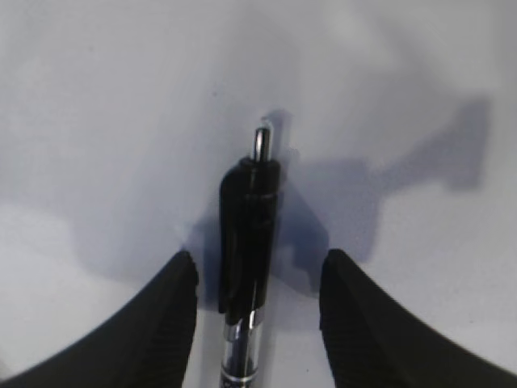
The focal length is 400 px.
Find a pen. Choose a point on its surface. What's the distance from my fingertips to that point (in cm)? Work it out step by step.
Where the fingertips would meet: pixel (256, 261), depth ≈ 12.1 cm
Pen: pixel (248, 194), depth ≈ 10.4 cm
Ahead = object depth - fingertip depth = 10.4 - 12.1 = -1.7 cm
Right of the fingertips ≈ -0.2 cm
Down from the fingertips ≈ -2.1 cm
Straight-line distance = √(ahead² + right² + down²) = √((-1.7)² + (-0.2)² + (-2.1)²) = 2.7 cm
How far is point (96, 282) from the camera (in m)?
0.119
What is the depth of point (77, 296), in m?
0.120
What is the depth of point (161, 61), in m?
0.101
